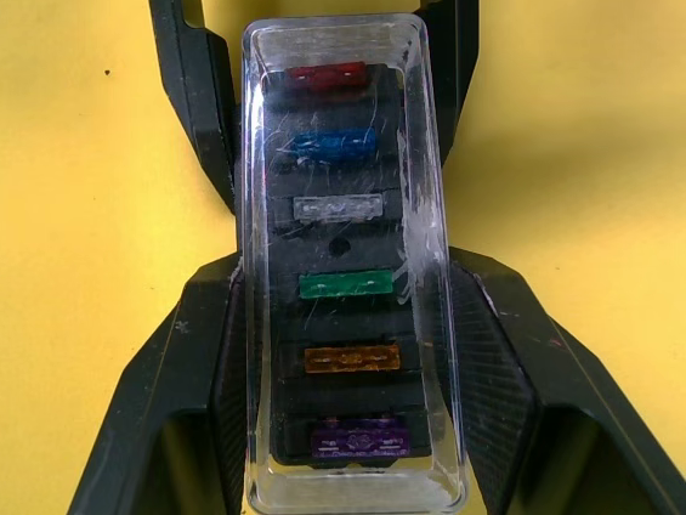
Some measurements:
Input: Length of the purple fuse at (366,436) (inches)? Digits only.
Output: 0.7
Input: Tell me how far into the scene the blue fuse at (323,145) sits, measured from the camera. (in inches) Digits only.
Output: 3.8
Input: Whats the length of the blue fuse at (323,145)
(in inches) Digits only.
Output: 0.7
